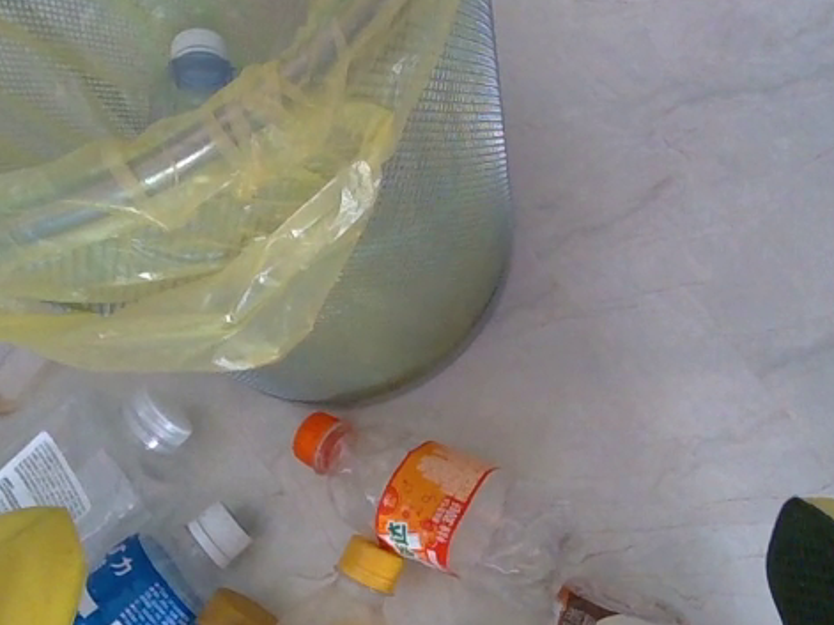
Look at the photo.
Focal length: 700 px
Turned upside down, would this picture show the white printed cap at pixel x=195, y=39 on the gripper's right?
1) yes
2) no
1
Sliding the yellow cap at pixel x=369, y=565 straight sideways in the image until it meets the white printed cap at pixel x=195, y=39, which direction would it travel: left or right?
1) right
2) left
2
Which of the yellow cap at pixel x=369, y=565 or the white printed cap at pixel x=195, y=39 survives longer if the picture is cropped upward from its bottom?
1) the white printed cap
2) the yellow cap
1
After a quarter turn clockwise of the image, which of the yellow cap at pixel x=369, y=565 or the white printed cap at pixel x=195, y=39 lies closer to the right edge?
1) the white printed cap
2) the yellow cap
1
